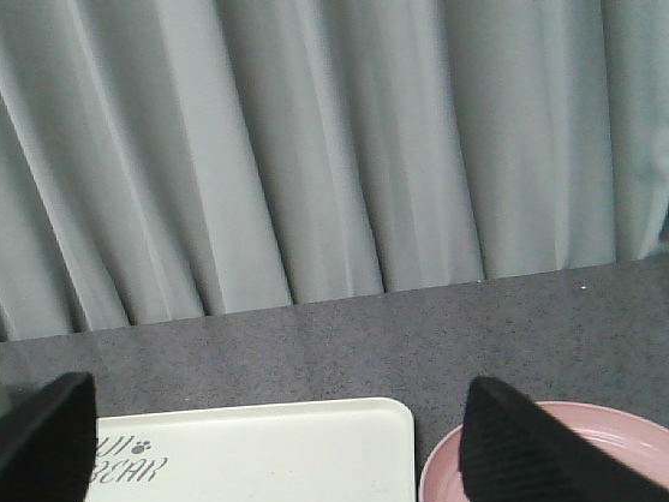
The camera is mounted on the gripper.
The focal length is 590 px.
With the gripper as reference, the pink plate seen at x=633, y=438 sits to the right.
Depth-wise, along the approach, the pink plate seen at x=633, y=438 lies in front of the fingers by 10 inches.
